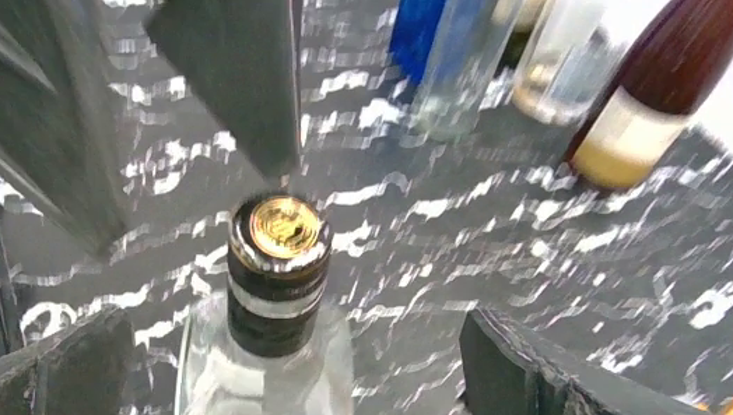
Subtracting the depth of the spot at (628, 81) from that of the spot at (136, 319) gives -0.11 m.
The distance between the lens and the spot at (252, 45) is 0.20 m.
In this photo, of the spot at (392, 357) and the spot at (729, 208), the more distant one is the spot at (729, 208).
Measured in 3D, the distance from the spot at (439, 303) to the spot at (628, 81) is 0.24 m.
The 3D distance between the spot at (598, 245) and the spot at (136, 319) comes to 0.37 m.
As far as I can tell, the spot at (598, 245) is 0.52 m from the camera.
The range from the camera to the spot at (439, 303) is 0.46 m.
